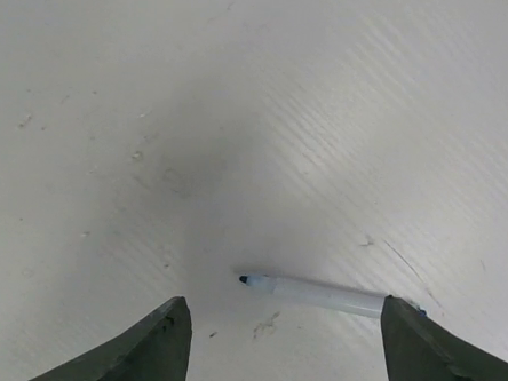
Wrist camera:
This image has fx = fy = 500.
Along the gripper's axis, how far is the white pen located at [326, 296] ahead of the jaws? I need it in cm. Around 5 cm to go.
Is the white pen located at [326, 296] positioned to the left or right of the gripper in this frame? right
